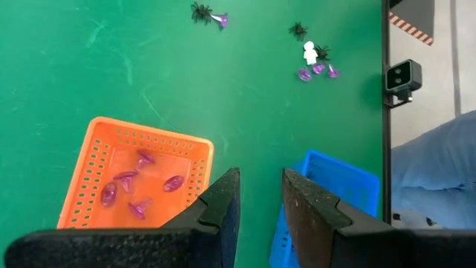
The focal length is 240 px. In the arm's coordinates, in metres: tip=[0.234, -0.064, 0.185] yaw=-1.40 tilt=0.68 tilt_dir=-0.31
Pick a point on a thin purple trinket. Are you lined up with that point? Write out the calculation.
Thin purple trinket: at (174, 182)
Going straight down, the gripper lands at: (198, 188)
Gap right in the image ≈ -0.022 m
Gap up in the image ≈ 0.007 m
Image right, in the arm's axes = (cos(yaw), sin(yaw)) = (cos(-1.40), sin(-1.40)) = (0.170, -0.985)
Image up, in the arm's axes = (-sin(yaw), cos(yaw)) = (0.985, 0.170)
Move = gap right * image right + gap up * image up = -0.022 * (0.170, -0.985) + 0.007 * (0.985, 0.170) = (0.003, 0.023) m
Target = tip + move = (0.234, -0.064) + (0.003, 0.023) = (0.237, -0.041) m
Distance to move = sqrt(0.003^2 + 0.023^2) = 0.023 m
Lined up (within 0.02 m)? 0.023 >= 0.02, so no
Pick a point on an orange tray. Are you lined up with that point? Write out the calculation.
Orange tray: at (181, 152)
Going straight down, the gripper lands at: (198, 188)
Gap right in the image ≈ -0.019 m
Gap up in the image ≈ 0.039 m
Image right, in the arm's axes = (cos(yaw), sin(yaw)) = (cos(-1.40), sin(-1.40)) = (0.170, -0.985)
Image up, in the arm's axes = (-sin(yaw), cos(yaw)) = (0.985, 0.170)
Move = gap right * image right + gap up * image up = -0.019 * (0.170, -0.985) + 0.039 * (0.985, 0.170) = (0.035, 0.025) m
Target = tip + move = (0.234, -0.064) + (0.035, 0.025) = (0.269, -0.039) m
Distance to move = sqrt(0.035^2 + 0.025^2) = 0.043 m
Lined up (within 0.02 m)? 0.043 >= 0.02, so no
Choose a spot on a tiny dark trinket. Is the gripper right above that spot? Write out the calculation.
Tiny dark trinket: at (298, 30)
Going straight down, the gripper lands at: (198, 188)
Gap right in the image ≈ 0.154 m
Gap up in the image ≈ 0.248 m
Image right, in the arm's axes = (cos(yaw), sin(yaw)) = (cos(-1.40), sin(-1.40)) = (0.170, -0.985)
Image up, in the arm's axes = (-sin(yaw), cos(yaw)) = (0.985, 0.170)
Move = gap right * image right + gap up * image up = 0.154 * (0.170, -0.985) + 0.248 * (0.985, 0.170) = (0.270, -0.110) m
Target = tip + move = (0.234, -0.064) + (0.270, -0.110) = (0.504, -0.174) m
Distance to move = sqrt(0.270^2 + (-0.110)^2) = 0.292 m
Lined up (within 0.02 m)? 0.292 >= 0.02, so no
